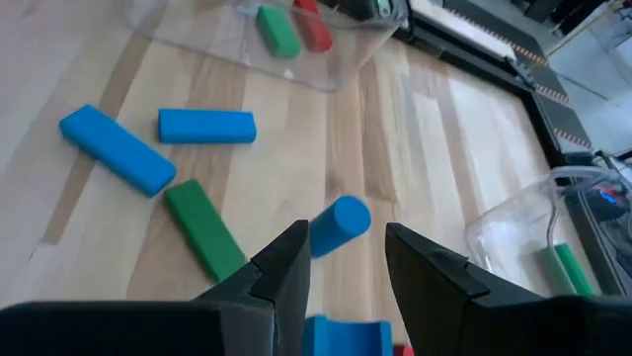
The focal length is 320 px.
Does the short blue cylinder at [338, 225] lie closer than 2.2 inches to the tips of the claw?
Nope
